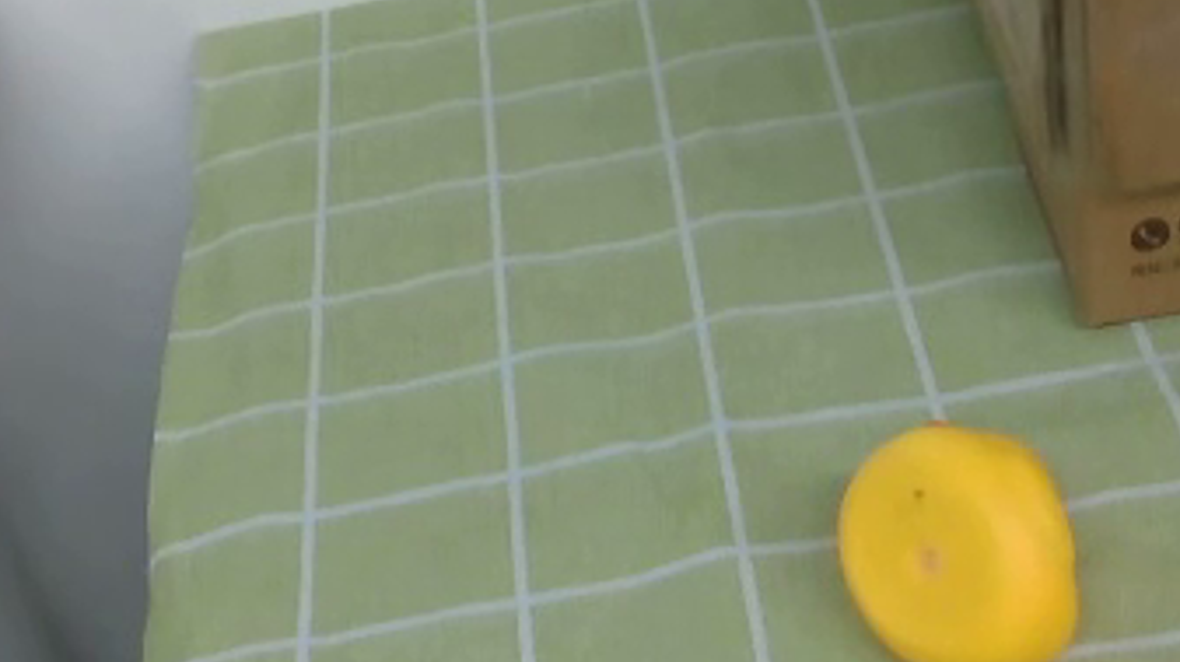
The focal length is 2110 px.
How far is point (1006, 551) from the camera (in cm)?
40.5
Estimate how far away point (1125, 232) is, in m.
0.474
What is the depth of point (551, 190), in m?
0.595
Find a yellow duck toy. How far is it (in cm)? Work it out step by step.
Pixel: (957, 555)
Edge pixels: (838, 555), (1076, 555)
Span in the image = 1076 - 838 = 238 px
Physical span ≈ 4.8 cm
Distance from the camera = focal length × physical span / span in the image = 2110 × 4.8 / 238 = 42.6 cm
